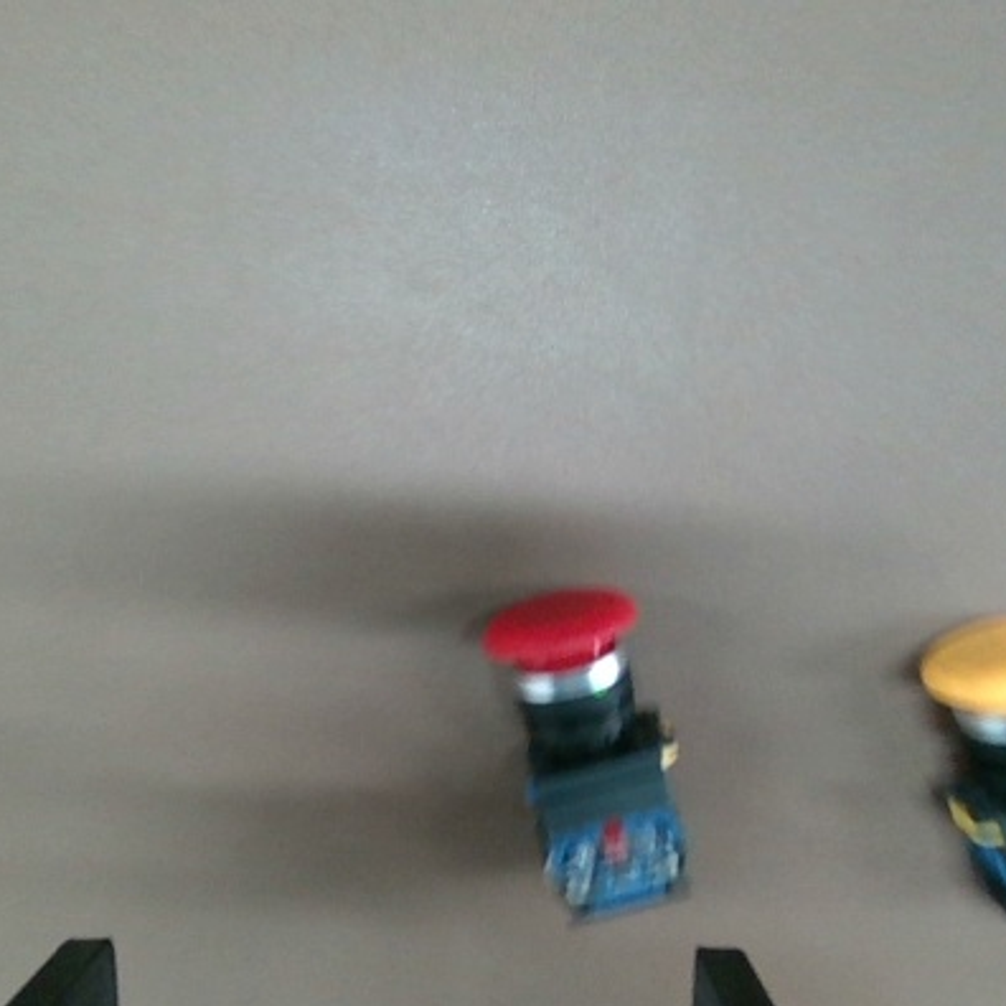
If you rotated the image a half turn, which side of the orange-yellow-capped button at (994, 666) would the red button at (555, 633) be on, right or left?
right

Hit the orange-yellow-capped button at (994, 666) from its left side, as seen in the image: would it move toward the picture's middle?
no

